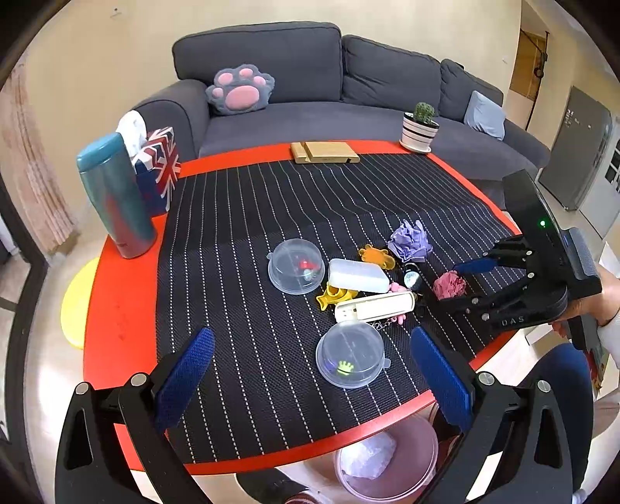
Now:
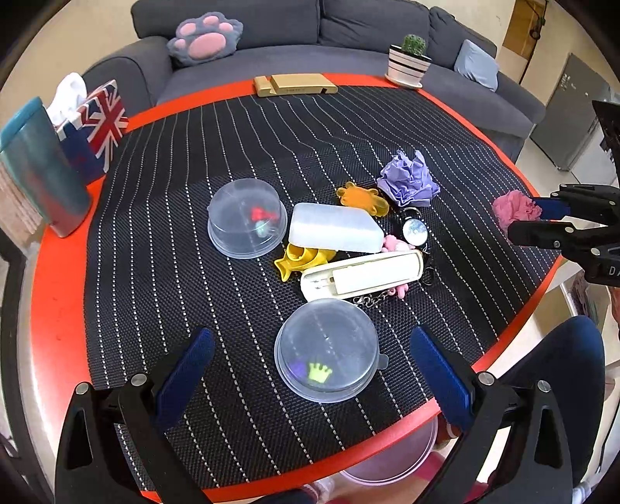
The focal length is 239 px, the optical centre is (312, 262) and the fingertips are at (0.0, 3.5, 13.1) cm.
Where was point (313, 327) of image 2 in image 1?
[342, 339]
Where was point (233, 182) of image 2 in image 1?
[287, 241]
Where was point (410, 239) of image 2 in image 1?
[408, 285]
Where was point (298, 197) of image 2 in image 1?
[332, 254]
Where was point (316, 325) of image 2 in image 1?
[344, 338]
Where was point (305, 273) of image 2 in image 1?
[337, 305]
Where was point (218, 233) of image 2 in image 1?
[277, 275]
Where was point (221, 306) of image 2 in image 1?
[279, 325]
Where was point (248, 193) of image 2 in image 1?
[298, 249]
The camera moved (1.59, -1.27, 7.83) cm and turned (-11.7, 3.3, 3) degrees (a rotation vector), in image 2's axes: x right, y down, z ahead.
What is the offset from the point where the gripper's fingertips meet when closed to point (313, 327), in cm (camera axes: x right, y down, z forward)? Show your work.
In image 1: (342, 339)
Lens distortion: too large to triangulate
Depth by eye ≈ 12.1 cm
Right of the camera = (x − centre x) × depth ÷ focal length = (313 − 312) × 12.1 ÷ 239 = 0.1 cm
Down from the camera = (y − centre y) × depth ÷ focal length = (327 − 262) × 12.1 ÷ 239 = 3.3 cm
Offset = (right, down, depth) − fingertips = (0.1, 3.3, 12.1) − (0.0, 3.5, 13.1) = (0.1, -0.2, -1.0) cm
Between the fingers? yes
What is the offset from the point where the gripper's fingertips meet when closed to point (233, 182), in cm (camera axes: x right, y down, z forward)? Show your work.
In image 1: (287, 241)
Lens distortion: too large to triangulate
Depth by eye ≈ 15.9 cm
Right of the camera ≈ -5.7 cm
Down from the camera ≈ -5.8 cm
Offset = (right, down, depth) − fingertips = (-5.7, -5.8, 15.9) − (0.0, 3.5, 13.1) = (-5.7, -9.3, 2.8) cm
Between the fingers? no
